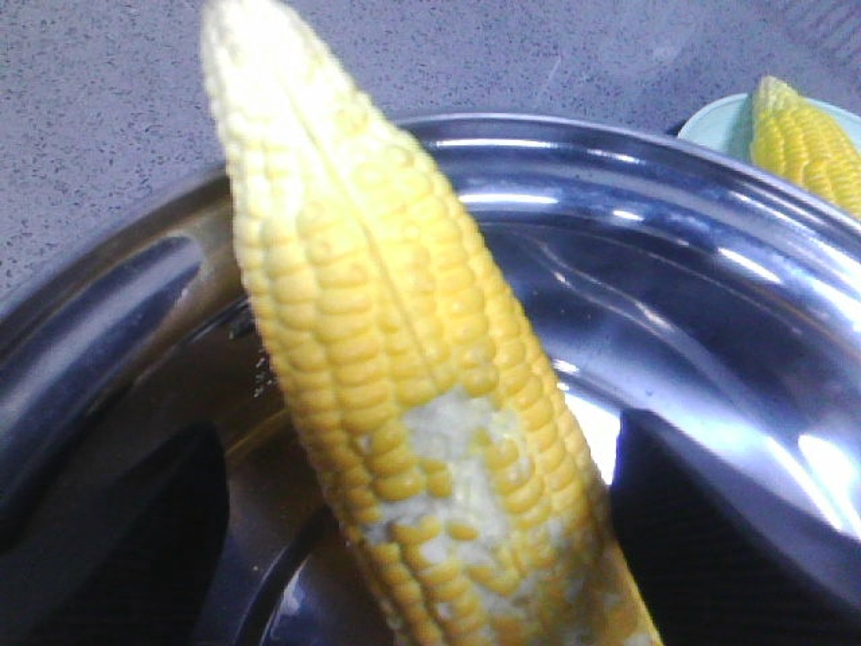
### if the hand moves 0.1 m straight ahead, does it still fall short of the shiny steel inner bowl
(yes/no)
no

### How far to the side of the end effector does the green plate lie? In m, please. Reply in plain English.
Looks like 0.154 m to the right.

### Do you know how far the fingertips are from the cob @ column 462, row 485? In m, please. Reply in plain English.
0.024 m from the fingertips.

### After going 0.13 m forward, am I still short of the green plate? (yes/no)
yes

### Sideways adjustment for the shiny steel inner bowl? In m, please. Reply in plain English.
Roughly 0.068 m to the right for the shiny steel inner bowl.

